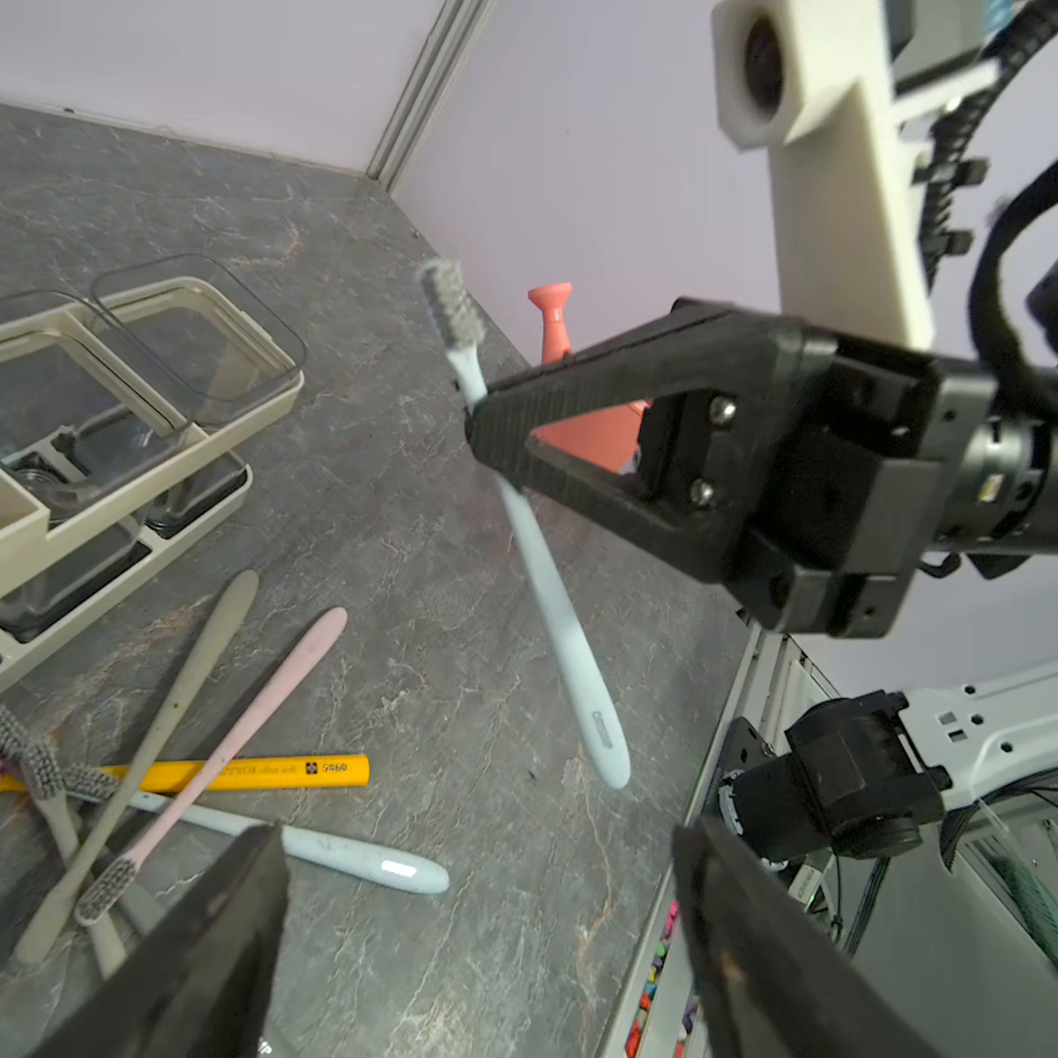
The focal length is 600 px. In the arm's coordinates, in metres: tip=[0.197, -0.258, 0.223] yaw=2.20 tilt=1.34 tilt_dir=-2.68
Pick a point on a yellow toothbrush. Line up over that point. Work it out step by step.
Yellow toothbrush: at (259, 772)
Where the gripper would land: (152, 1047)
Gap right in the picture: about 0.011 m
Gap up in the picture: about 0.093 m
Picture right, in the arm's axes = (cos(yaw), sin(yaw)) = (cos(2.20), sin(2.20)) = (-0.589, 0.808)
Picture up, in the arm's axes = (-sin(yaw), cos(yaw)) = (-0.808, -0.589)
Move = gap right * picture right + gap up * picture up = 0.011 * (-0.589, 0.808) + 0.093 * (-0.808, -0.589) = (-0.082, -0.046) m
New position = tip + move = (0.197, -0.258) + (-0.082, -0.046) = (0.115, -0.304) m
Distance to move = sqrt((-0.082)^2 + (-0.046)^2) = 0.094 m
Already lined up (within 0.02 m)? 0.094 >= 0.02, so no
